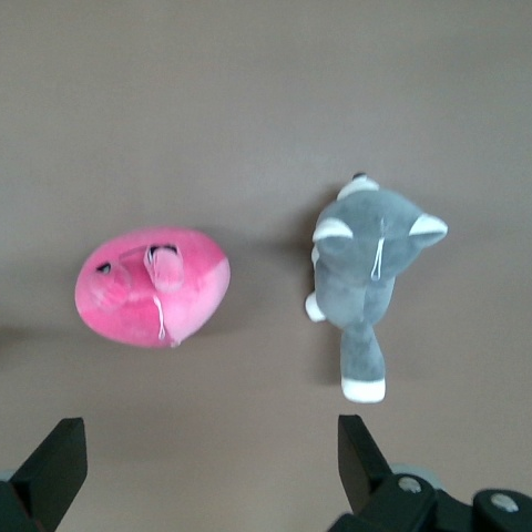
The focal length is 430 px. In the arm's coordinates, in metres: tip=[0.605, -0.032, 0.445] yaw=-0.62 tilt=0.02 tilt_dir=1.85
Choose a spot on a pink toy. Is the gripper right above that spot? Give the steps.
Pink toy: at (153, 286)
Spot straight below the gripper: (235, 277)
Error right in the picture ≈ -0.082 m
Error up in the picture ≈ 0.012 m, ignoring height (the point only appears below the landing spot because of the viewpoint)
Picture right, in the arm's axes = (cos(yaw), sin(yaw)) = (cos(-0.62), sin(-0.62)) = (0.814, -0.581)
Picture up, in the arm's axes = (-sin(yaw), cos(yaw)) = (0.581, 0.814)
Move = error right × picture right + error up × picture up = -0.082 × (0.814, -0.581) + 0.012 × (0.581, 0.814) = (-0.060, 0.057) m
Target = tip + move = (0.605, -0.032) + (-0.060, 0.057) = (0.545, 0.025) m
Distance to move = √((-0.060)² + 0.057²) = 0.083 m
Lined up (within 0.02 m)? 0.083 ≥ 0.02, so no
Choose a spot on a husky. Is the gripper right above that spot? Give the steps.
Husky: at (367, 266)
Spot straight below the gripper: (235, 277)
Error right in the picture ≈ 0.145 m
Error up in the picture ≈ 0.029 m
Picture right, in the arm's axes = (cos(yaw), sin(yaw)) = (cos(-0.62), sin(-0.62)) = (0.814, -0.581)
Picture up, in the arm's axes = (-sin(yaw), cos(yaw)) = (0.581, 0.814)
Move = error right × picture right + error up × picture up = 0.145 × (0.814, -0.581) + 0.029 × (0.581, 0.814) = (0.135, -0.061) m
Target = tip + move = (0.605, -0.032) + (0.135, -0.061) = (0.740, -0.093) m
Distance to move = √(0.135² + (-0.061)²) = 0.148 m
Lined up (within 0.02 m)? 0.148 ≥ 0.02, so no
